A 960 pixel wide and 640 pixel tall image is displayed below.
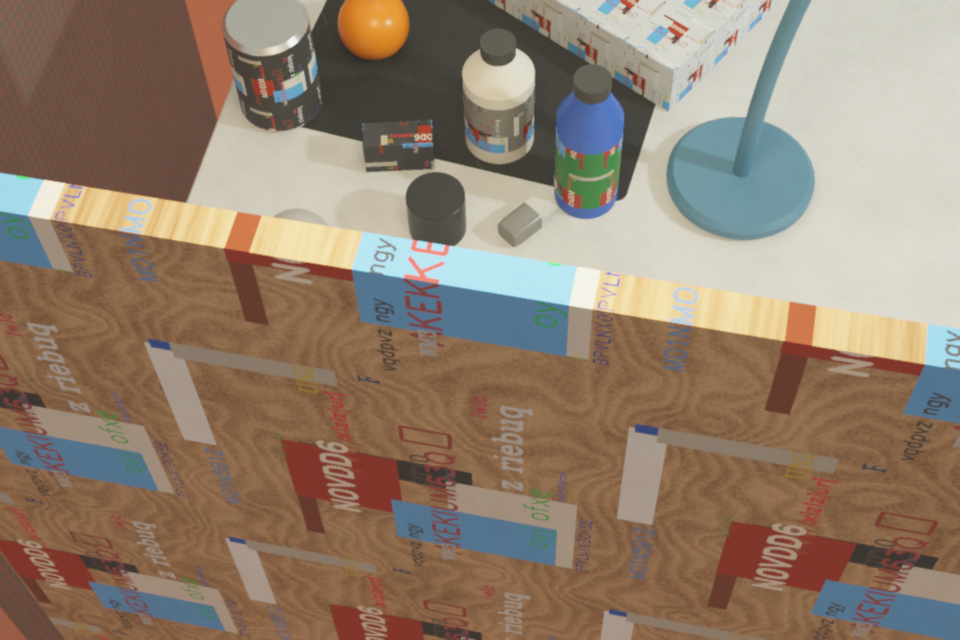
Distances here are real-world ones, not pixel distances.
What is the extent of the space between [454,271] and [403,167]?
685mm

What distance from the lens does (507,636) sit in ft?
3.306

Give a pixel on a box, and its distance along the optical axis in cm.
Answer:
[398, 146], 130.1 cm

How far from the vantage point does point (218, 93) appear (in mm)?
2457

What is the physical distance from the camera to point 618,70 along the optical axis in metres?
1.367

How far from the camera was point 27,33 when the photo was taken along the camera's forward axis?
1.584 metres

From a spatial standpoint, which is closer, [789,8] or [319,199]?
[789,8]

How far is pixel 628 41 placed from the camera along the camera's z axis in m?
1.330

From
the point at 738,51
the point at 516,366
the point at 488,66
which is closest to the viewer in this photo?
the point at 516,366

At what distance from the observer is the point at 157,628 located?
115.7 centimetres

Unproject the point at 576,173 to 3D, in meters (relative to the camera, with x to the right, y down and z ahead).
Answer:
(0.080, -0.121, 1.247)

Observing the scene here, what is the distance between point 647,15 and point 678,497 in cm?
67.6

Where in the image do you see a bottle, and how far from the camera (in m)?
(588, 145), 1.212 m

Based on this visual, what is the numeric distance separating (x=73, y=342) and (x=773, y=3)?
0.861 meters

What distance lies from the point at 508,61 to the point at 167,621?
522 mm

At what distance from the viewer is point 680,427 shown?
0.713 m

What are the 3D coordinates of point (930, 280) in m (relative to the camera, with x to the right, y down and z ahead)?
(0.376, -0.033, 1.259)

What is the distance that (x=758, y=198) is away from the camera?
4.216 ft
